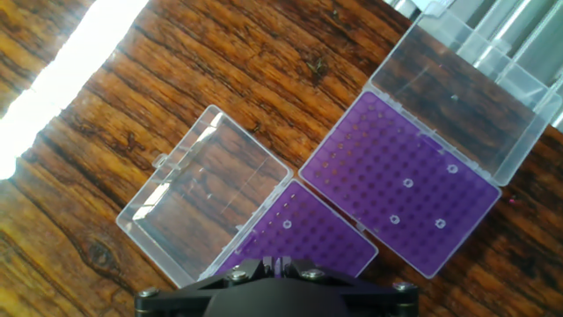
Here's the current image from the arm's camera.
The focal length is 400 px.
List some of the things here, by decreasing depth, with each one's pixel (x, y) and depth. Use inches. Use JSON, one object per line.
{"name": "clear plastic tray", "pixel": [220, 199], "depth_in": 13.3}
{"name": "purple pipette tip box", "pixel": [298, 224], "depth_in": 11.6}
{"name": "purple pipette tip box", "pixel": [376, 165], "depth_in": 11.3}

